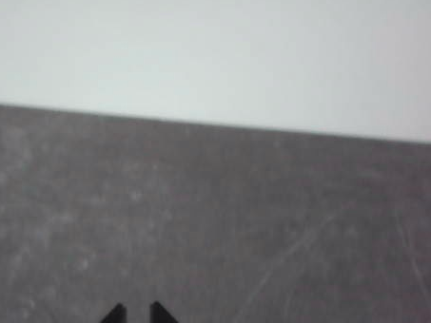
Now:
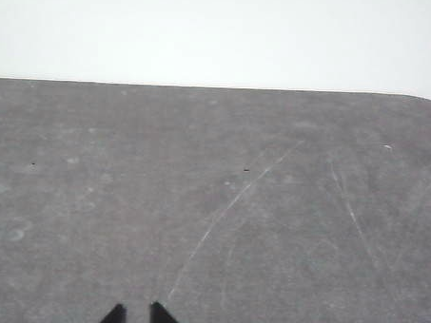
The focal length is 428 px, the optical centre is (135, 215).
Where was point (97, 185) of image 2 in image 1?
[158, 222]
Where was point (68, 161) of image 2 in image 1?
[131, 195]
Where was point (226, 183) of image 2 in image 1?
[287, 229]
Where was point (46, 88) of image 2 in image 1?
[113, 123]
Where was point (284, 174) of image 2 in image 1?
[346, 224]
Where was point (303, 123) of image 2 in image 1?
[368, 171]
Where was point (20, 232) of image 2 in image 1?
[85, 262]
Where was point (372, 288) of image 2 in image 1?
out of view
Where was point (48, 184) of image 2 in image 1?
[112, 217]
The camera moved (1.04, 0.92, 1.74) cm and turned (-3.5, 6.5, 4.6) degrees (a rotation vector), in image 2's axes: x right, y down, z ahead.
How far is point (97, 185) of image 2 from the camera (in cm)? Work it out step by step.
Match in image 1: (158, 222)
Lens distortion: small
With the camera's turn undone = (158, 222) rotated by (3.5, -6.5, -4.6) degrees = (109, 196)
Parallax in x = 109 - 97 = 12 px
Pixels from centre = 109 - 135 = -26 px
Depth = (focal length * move right - pixels from centre * move ahead) / parallax = (428 * 1.04 - (-26) * 1.74) / 12 = (445.12 - (-45.24)) / 12 = 490.36 / 12 = 40.9 cm
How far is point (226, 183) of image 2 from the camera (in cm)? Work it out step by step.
Match in image 1: (287, 229)
Lens distortion: small
With the camera's turn undone = (287, 229) rotated by (3.5, -6.5, -4.6) degrees = (234, 193)
Parallax in y = 193 - 183 = 10 px
Pixels from centre = 193 - 215 = -22 px
Depth = (focal length * move down - pixels from centre * move ahead) / parallax = (428 * 0.92 - (-22) * 1.74) / 10 = (393.76 - (-38.28)) / 10 = 432.04 / 10 = 43.2 cm
